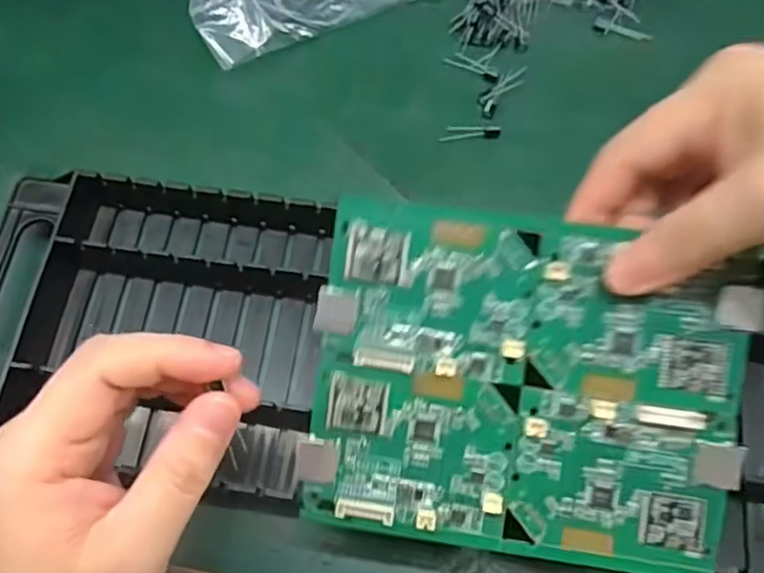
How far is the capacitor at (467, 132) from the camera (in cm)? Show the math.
Edge pixels: (440, 136), (501, 133)
True span ≈ 3.3 cm
Apparent span = √((501 − 440)² + (136 − 133)²) = 61 px
Focal length ≈ 660 px
Depth = focal length × true span ÷ apparent span = 660 × 3.3 ÷ 61 = 35.7 cm
